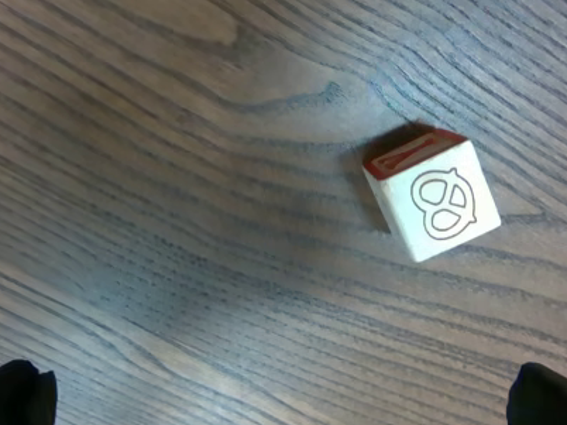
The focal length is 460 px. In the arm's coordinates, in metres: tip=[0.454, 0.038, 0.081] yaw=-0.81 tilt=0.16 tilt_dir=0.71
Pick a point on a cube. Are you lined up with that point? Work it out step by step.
Cube: pixel (425, 177)
Spot straight below the gripper: (261, 248)
Gap right in the picture: about 0.049 m
Gap up in the picture: about 0.034 m
Picture right, in the arm's axes = (cos(yaw), sin(yaw)) = (cos(-0.81), sin(-0.81)) = (0.689, -0.724)
Picture up, in the arm's axes = (-sin(yaw), cos(yaw)) = (0.724, 0.689)
Move = gap right * picture right + gap up * picture up = 0.049 * (0.689, -0.724) + 0.034 * (0.724, 0.689) = (0.058, -0.012) m
Goal = tip + move = (0.454, 0.038) + (0.058, -0.012) = (0.512, 0.026) m
Length of the move = sqrt(0.058^2 + (-0.012)^2) = 0.059 m
Lined up (within 0.02 m)? 0.059 >= 0.02, so no
